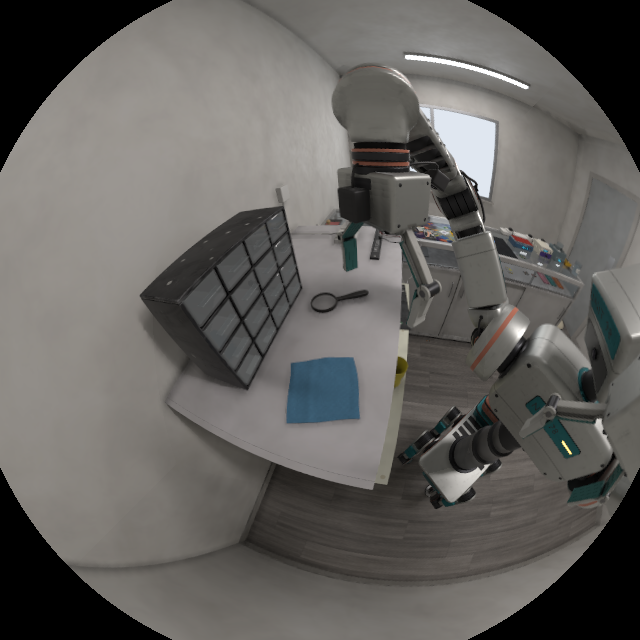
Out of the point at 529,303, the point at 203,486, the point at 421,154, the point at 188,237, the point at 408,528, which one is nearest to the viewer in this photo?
the point at 421,154

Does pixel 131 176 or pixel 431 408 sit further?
pixel 431 408

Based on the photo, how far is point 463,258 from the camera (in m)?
0.38

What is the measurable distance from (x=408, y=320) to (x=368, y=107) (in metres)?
0.24

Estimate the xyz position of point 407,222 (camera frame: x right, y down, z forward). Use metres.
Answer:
(0.088, -0.098, 0.186)

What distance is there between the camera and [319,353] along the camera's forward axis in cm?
54.1

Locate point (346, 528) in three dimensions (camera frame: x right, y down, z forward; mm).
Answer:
(171, 1344, 889)

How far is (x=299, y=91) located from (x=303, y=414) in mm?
1693

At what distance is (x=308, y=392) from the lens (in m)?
0.46

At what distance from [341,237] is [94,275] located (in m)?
0.52

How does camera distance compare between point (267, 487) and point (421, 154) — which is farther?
point (267, 487)

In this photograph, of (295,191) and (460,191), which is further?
(295,191)

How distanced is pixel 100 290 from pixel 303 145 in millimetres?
1324

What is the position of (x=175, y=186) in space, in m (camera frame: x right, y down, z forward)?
(-0.397, -0.367, 0.406)

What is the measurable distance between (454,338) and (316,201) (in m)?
1.67

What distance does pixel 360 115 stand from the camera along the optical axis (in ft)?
0.42

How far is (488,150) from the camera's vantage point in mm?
1381

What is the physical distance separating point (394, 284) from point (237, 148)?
77.7cm

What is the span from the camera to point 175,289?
0.30 meters

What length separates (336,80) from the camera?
1242mm

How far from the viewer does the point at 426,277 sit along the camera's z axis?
0.670ft

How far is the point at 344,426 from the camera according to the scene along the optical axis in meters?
0.40

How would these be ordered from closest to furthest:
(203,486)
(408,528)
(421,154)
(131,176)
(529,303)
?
(421,154), (131,176), (203,486), (408,528), (529,303)
